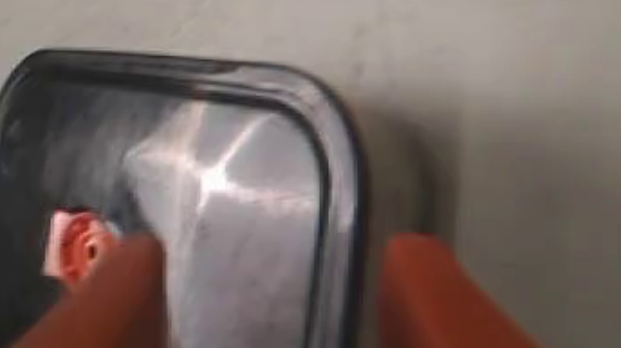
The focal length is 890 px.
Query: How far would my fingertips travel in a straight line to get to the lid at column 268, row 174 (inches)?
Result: About 6.6 inches straight-line.
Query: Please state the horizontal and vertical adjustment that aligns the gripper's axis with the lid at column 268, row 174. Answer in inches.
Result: Go 0.1 inches left and 2.4 inches down.
